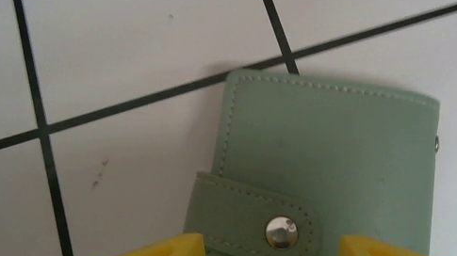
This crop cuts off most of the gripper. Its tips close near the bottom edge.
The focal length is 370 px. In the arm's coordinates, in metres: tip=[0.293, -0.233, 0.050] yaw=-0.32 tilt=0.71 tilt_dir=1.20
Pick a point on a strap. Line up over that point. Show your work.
Strap: at (232, 213)
Where the gripper would land: (268, 244)
Gap right in the picture ≈ -0.012 m
Gap up in the picture ≈ 0.010 m
Picture right, in the arm's axes = (cos(yaw), sin(yaw)) = (cos(-0.32), sin(-0.32)) = (0.949, -0.315)
Picture up, in the arm's axes = (-sin(yaw), cos(yaw)) = (0.315, 0.949)
Move = gap right × picture right + gap up × picture up = -0.012 × (0.949, -0.315) + 0.010 × (0.315, 0.949) = (-0.008, 0.013) m
Target = tip + move = (0.293, -0.233) + (-0.008, 0.013) = (0.285, -0.220) m
Distance to move = √((-0.008)² + 0.013²) = 0.015 m
Lined up before the move (within 0.02 m)? 0.015 < 0.02, so yes
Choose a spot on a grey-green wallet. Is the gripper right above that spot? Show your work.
Grey-green wallet: at (330, 156)
Where the gripper would land: (268, 244)
Gap right in the picture ≈ 0.020 m
Gap up in the picture ≈ 0.028 m
Picture right, in the arm's axes = (cos(yaw), sin(yaw)) = (cos(-0.32), sin(-0.32)) = (0.949, -0.315)
Picture up, in the arm's axes = (-sin(yaw), cos(yaw)) = (0.315, 0.949)
Move = gap right × picture right + gap up × picture up = 0.020 × (0.949, -0.315) + 0.028 × (0.315, 0.949) = (0.028, 0.020) m
Target = tip + move = (0.293, -0.233) + (0.028, 0.020) = (0.321, -0.213) m
Distance to move = √(0.028² + 0.020²) = 0.034 m
Lined up (within 0.02 m)? 0.034 ≥ 0.02, so no
